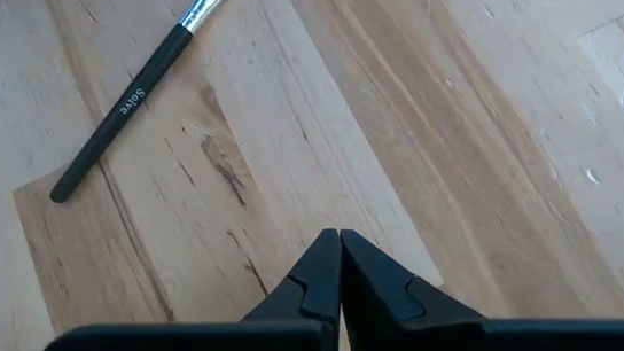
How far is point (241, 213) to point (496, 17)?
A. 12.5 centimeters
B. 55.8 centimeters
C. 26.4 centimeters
A. 12.5 centimeters
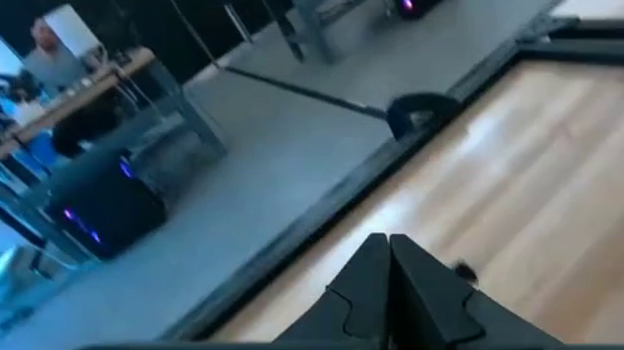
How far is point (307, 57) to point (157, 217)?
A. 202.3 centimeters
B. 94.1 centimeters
A. 202.3 centimeters
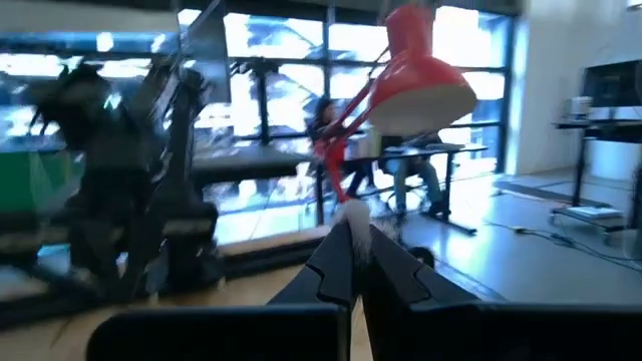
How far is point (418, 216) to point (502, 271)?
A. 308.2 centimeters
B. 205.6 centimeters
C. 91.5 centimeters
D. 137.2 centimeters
D. 137.2 centimeters
